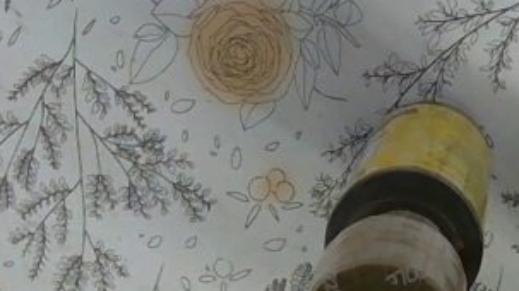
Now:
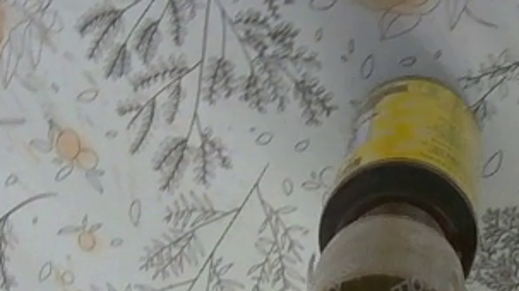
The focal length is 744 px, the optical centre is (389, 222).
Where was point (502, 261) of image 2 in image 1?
out of view
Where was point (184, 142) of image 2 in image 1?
[79, 260]
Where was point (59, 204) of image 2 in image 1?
out of view
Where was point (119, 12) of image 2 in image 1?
out of view
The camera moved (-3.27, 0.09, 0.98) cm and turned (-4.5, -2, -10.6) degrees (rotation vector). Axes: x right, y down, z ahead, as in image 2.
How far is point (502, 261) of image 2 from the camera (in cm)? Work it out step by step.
Match in image 1: out of view, so can't triangulate
Estimated depth ≈ 28.2 cm
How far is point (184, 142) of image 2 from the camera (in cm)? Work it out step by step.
Match in image 1: (79, 260)
Lens distortion: small
Corrected for the turn = (79, 260) rotated by (4.5, 2, 10.6) degrees = (112, 147)
Disparity in x = 112 - 184 = -72 px
Pixels from centre = 112 - 389 = -277 px
Depth = (focal length * move right - pixels from centre * move ahead) / disparity = (744 * (-3.27) - (-277) * 0.98) / (-72) = (-2432.88 - (-271.46)) / (-72) = -2161.42 / (-72) = 30.0 cm
